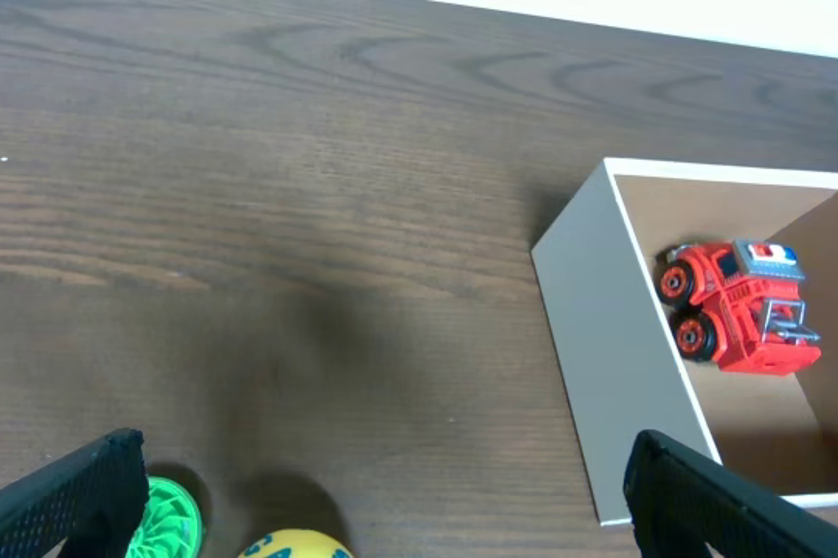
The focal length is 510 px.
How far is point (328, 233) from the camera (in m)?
0.353
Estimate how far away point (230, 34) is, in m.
0.437
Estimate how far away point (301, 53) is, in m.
0.440
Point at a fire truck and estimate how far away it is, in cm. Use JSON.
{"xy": [728, 281], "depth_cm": 32.2}
